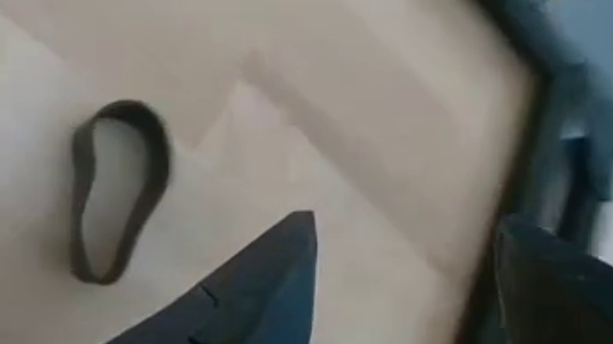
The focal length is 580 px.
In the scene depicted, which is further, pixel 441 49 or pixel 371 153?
pixel 441 49

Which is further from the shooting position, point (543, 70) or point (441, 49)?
point (543, 70)

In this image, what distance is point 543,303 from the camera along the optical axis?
83 millimetres

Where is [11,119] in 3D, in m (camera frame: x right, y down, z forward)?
(-0.085, -0.016, 0.174)

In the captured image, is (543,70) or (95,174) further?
(543,70)

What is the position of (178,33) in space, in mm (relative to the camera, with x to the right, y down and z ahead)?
(-45, -49, 207)

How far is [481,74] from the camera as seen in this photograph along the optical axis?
0.31m

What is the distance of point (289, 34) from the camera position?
0.24 m

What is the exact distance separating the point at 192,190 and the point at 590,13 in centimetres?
205.4

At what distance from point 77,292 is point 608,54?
83.71 inches

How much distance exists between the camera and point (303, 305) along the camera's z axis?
0.301 feet

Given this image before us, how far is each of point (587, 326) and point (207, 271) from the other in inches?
6.02

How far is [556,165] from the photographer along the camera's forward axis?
0.32 m

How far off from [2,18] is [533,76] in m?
0.28

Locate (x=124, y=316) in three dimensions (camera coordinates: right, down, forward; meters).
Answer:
(-0.056, 0.045, 0.190)

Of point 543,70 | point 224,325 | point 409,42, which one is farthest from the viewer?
point 543,70

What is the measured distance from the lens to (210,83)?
0.21m

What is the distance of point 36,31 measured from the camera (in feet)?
0.59

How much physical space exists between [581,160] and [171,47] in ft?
0.84

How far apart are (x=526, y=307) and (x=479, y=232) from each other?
8.51 inches

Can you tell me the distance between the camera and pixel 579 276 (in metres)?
0.08

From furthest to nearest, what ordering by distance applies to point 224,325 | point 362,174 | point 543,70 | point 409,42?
point 543,70 > point 409,42 > point 362,174 > point 224,325

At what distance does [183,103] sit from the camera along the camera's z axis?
207 millimetres
